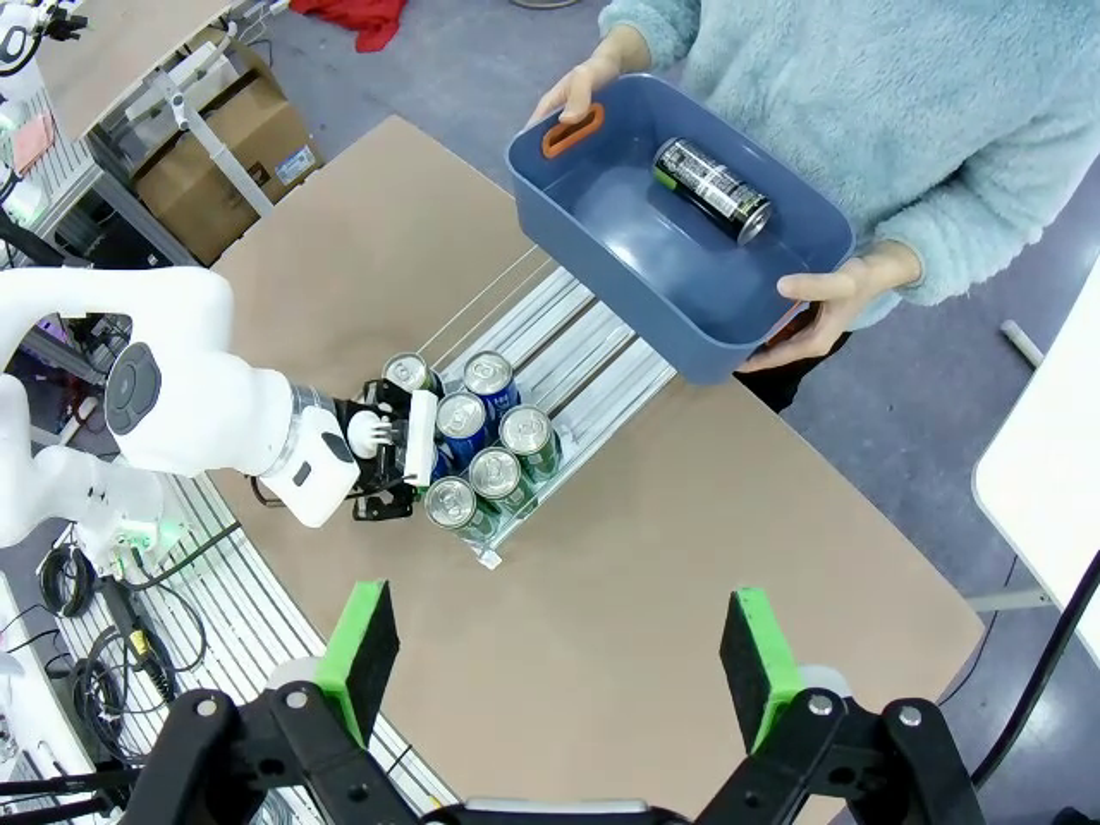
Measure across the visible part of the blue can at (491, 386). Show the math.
True span ≈ 4.6 cm
Edge pixels: (478, 396), (513, 372)
Span in pixels = √((513 - 478)² + (396 - 372)²) = 42 px
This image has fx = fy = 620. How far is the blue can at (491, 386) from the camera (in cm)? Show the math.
Depth = focal length · true span / span in pixels = 620 · 4.6 / 42 = 67.9 cm
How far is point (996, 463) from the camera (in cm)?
68.6
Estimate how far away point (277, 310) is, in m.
0.858
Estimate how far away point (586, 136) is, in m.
0.568
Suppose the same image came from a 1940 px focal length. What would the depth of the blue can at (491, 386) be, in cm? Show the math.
Depth = focal length · true span / span in pixels = 1940 · 4.6 / 42 = 212.5 cm
